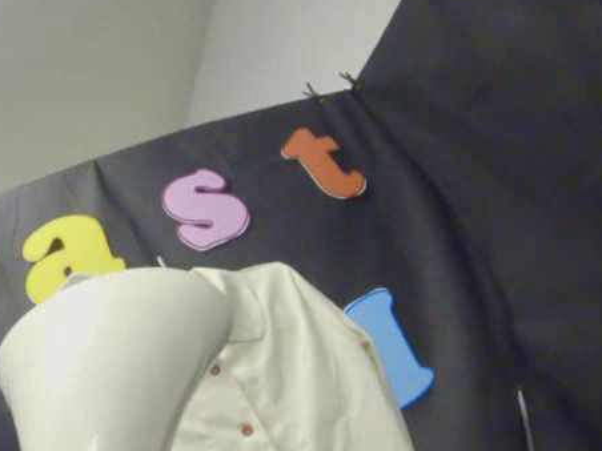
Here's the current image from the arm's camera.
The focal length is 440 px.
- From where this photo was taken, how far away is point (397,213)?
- ~117.9 cm
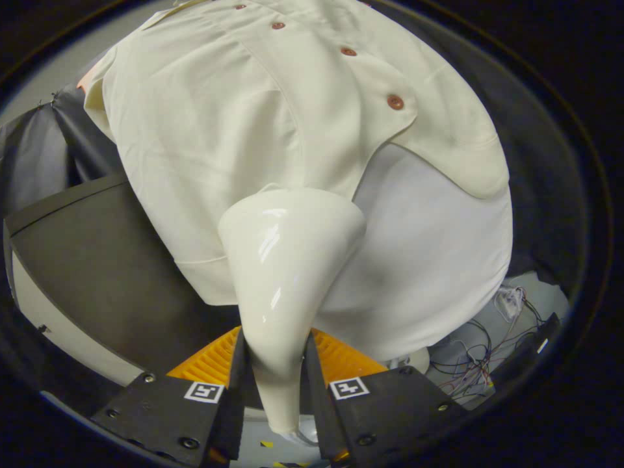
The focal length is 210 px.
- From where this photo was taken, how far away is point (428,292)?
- ~19.3 cm
